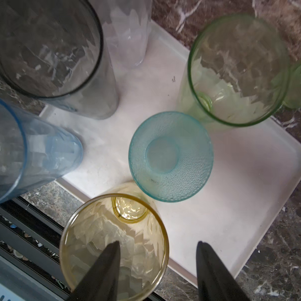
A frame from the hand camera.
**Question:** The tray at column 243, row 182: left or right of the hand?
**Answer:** Right.

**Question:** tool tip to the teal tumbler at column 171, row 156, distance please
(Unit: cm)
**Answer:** 7.9 cm.

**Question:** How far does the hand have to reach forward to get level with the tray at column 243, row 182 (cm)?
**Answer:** 16.8 cm.

